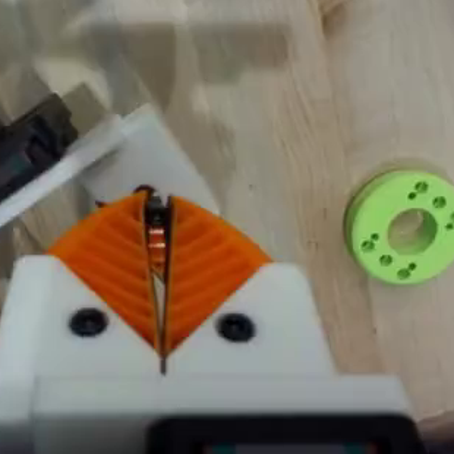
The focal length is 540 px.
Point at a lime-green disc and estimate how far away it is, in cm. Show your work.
Position in the image: (407, 218)
Endpoints: (365, 268), (450, 183)
Size in pixels = sqrt((450 - 365)^2 + (268 - 183)^2) = 120 px
Physical size: about 8.7 cm
Distance = focal length * physical size / size in pixels = 540 * 8.7 / 120 = 39.1 cm
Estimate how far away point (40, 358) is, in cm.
11.5
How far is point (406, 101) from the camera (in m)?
0.395
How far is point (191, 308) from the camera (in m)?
0.130
